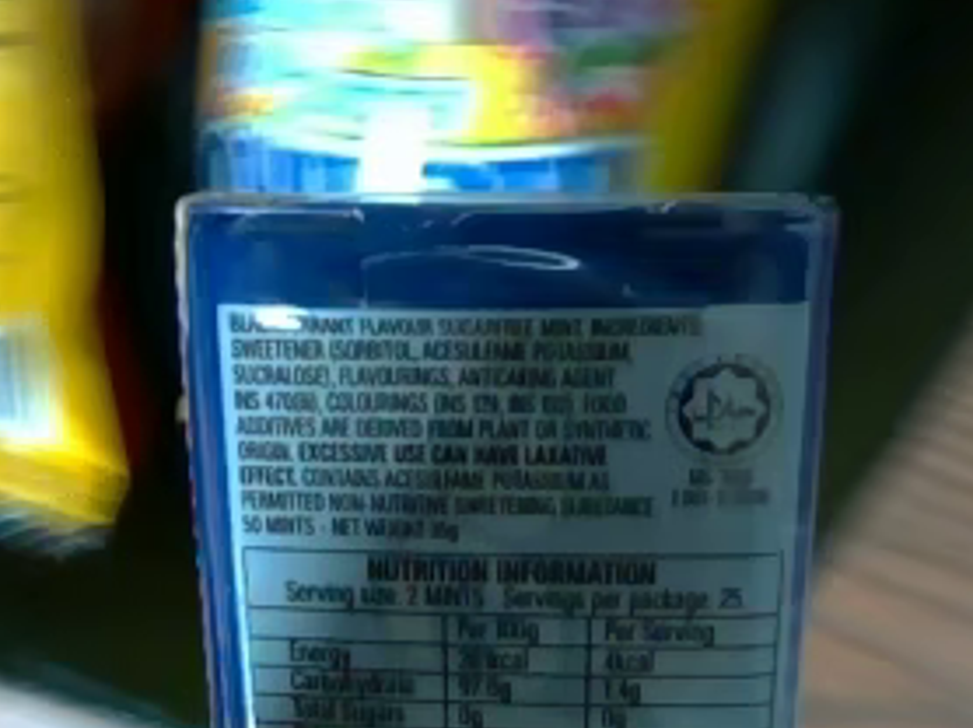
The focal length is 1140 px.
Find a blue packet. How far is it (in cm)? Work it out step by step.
Location: (509, 379)
Edges: (211, 666), (796, 666)
Apparent size = 796 - 211 = 585 px
Physical size ≈ 3.7 cm
Depth = focal length × physical size / apparent size = 1140 × 3.7 / 585 = 7.2 cm
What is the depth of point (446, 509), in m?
0.068
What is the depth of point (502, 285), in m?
0.065
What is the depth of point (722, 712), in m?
0.072
